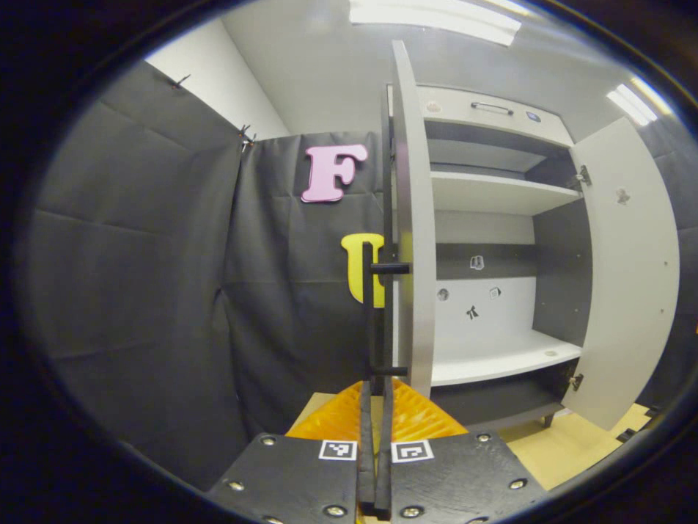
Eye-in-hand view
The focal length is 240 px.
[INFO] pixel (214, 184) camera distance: 81.9 centimetres
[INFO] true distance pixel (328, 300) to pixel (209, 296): 47.1 centimetres
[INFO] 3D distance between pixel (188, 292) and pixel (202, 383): 38.2 centimetres
